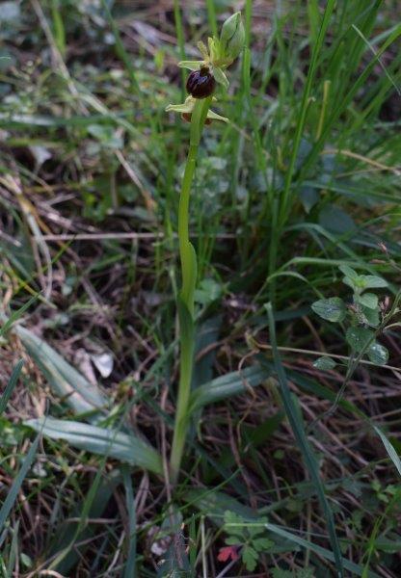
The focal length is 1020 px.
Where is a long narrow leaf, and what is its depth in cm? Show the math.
Position in the image: (305, 444)
Endpoints: (266, 305), (343, 575)
Span in pixels = sqrt((343 - 266)**2 + (575 - 305)**2) = 281 px
True span ~ 12.3 cm
Distance = focal length * true span / span in pixels = 1020 * 12.3 / 281 = 44.6 cm
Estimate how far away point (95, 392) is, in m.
0.524
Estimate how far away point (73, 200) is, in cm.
63.9
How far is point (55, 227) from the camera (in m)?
0.622
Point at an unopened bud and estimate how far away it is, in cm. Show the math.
Position in the image: (232, 37)
Endpoints: (228, 59), (235, 13)
Span in pixels = sqrt((235 - 228)**2 + (59 - 13)**2) = 47 px
True span ~ 1.8 cm
Distance = focal length * true span / span in pixels = 1020 * 1.8 / 47 = 39.1 cm
